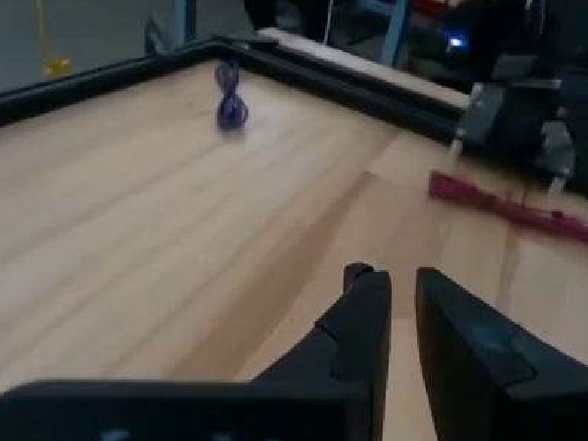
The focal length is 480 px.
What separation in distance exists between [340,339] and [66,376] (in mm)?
202

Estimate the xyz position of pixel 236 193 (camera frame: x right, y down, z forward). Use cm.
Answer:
(-4.1, -2.0, 37.0)

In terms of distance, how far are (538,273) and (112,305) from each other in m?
0.284

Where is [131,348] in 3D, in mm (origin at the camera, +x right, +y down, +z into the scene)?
(-78, 62, 249)

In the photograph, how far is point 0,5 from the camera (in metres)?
3.170

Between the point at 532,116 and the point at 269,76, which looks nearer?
the point at 532,116

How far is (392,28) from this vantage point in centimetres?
227.8

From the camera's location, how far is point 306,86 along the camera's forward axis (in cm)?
55.5

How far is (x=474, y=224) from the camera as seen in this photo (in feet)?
1.240

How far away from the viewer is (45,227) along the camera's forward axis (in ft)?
1.025

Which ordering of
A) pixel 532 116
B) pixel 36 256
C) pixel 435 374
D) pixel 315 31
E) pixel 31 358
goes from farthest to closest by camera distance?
pixel 315 31
pixel 532 116
pixel 36 256
pixel 31 358
pixel 435 374

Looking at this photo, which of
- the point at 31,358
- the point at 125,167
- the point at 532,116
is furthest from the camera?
the point at 532,116

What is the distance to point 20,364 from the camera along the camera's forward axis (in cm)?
23.6

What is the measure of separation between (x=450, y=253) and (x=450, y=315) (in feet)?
0.918

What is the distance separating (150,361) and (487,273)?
225 mm

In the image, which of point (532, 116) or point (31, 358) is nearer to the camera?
point (31, 358)

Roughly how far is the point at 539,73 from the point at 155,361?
1.040ft

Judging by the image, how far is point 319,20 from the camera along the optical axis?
273.8 centimetres

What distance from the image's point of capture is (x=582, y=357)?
0.900 ft

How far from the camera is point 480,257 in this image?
1.132 feet

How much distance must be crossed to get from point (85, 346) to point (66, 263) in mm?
63

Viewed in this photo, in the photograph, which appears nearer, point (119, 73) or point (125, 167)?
point (125, 167)

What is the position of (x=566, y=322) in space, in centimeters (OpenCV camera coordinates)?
(18.1, 6.9, 29.7)
